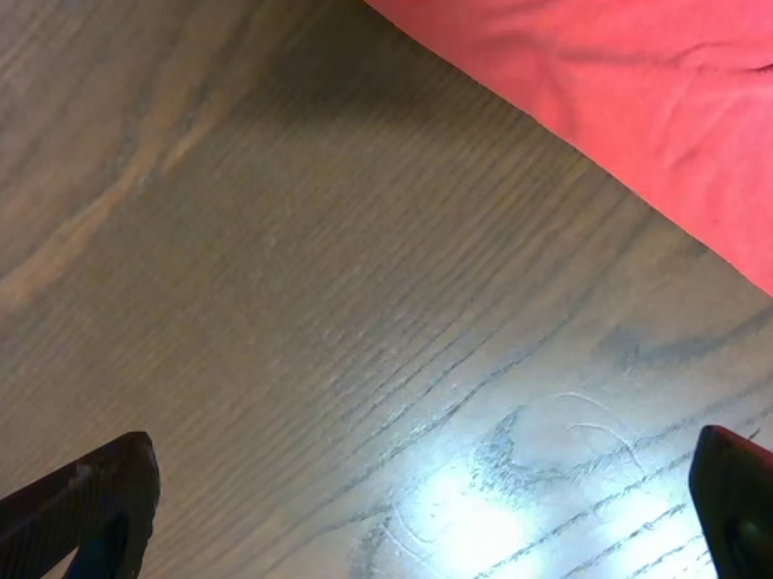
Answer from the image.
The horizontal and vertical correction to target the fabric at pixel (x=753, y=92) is 130 millimetres to the right and 49 millimetres up.
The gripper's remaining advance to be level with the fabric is 151 millimetres.
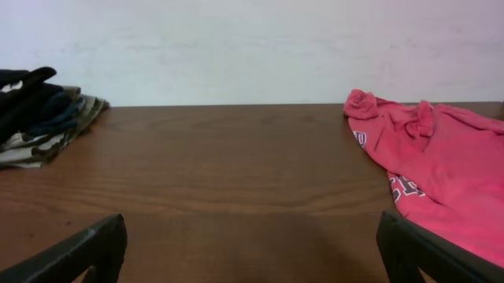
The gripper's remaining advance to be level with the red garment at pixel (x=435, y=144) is 302 millimetres.
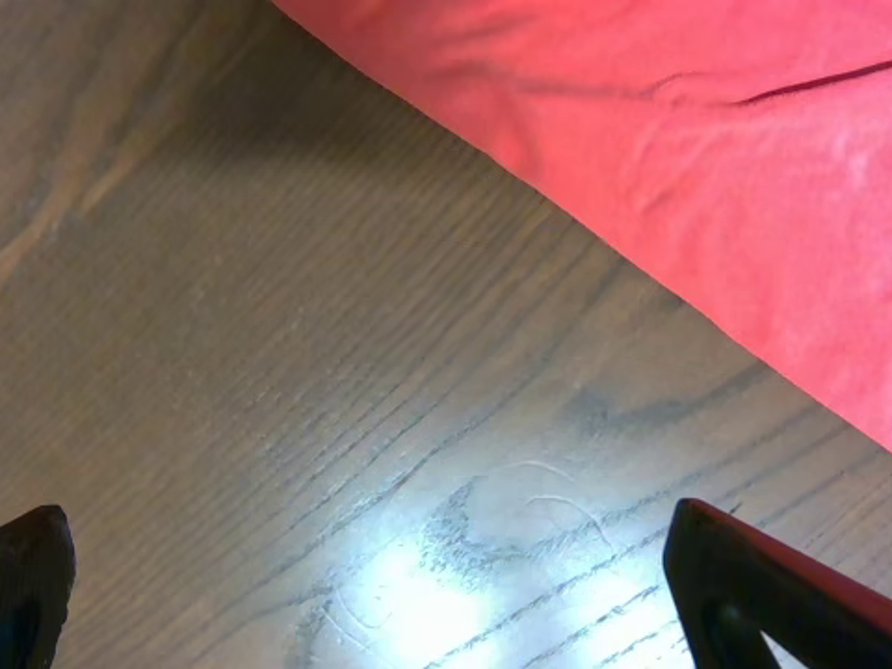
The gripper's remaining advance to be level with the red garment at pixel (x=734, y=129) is 151 millimetres.
